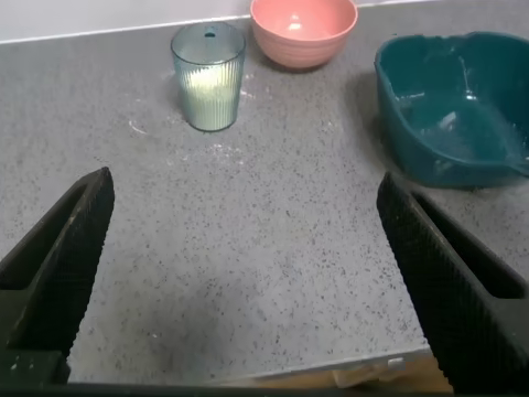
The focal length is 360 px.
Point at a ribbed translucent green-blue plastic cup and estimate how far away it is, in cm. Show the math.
Position in the image: (206, 43)
Endpoints: (208, 23), (208, 130)
Span in the image = 130 - 23 = 107 px
Actual span ≈ 12.5 cm
Depth = focal length × actual span / span in the image = 360 × 12.5 / 107 = 42.1 cm
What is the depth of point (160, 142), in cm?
46.2
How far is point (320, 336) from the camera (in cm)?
32.3
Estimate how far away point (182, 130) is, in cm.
47.4
